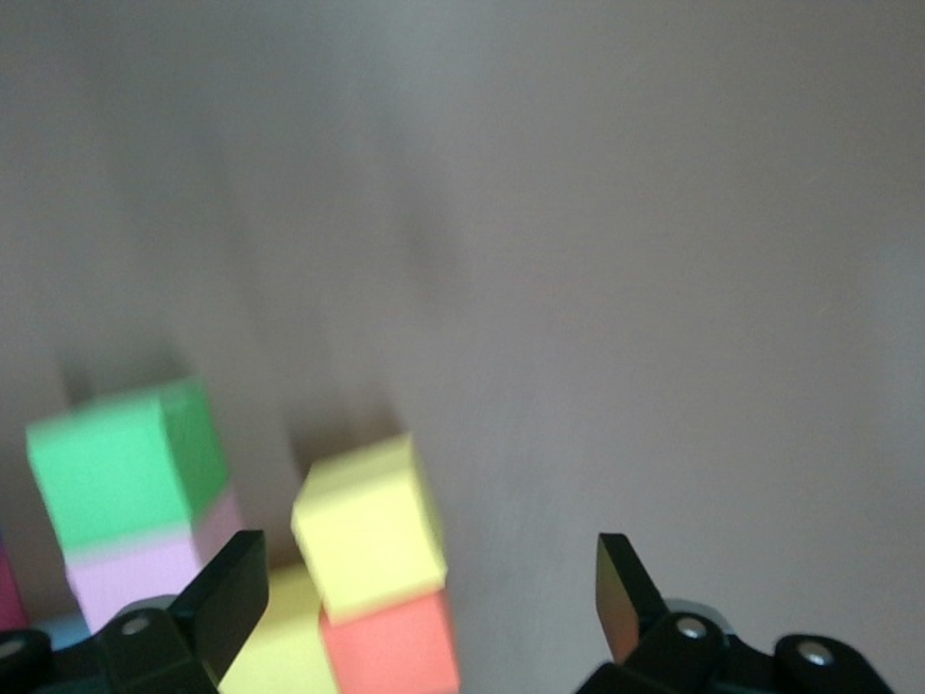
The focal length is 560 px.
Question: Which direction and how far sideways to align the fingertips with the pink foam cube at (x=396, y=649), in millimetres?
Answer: Left: 26 mm.

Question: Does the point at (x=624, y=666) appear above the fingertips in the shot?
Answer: No.

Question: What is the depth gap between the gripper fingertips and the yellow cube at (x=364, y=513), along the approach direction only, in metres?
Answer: 0.10 m.

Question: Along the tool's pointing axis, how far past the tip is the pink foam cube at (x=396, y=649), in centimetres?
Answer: 11 cm.

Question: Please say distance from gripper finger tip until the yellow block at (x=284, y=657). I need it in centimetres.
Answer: 17 cm.

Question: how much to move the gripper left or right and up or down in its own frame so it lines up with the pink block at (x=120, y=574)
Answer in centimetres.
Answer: Left: 15 cm; down: 5 cm.

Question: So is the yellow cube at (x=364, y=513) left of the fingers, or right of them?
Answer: Left.

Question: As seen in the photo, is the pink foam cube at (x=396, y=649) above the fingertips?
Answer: No.

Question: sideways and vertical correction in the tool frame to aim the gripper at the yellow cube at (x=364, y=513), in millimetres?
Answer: Left: 38 mm; down: 22 mm.

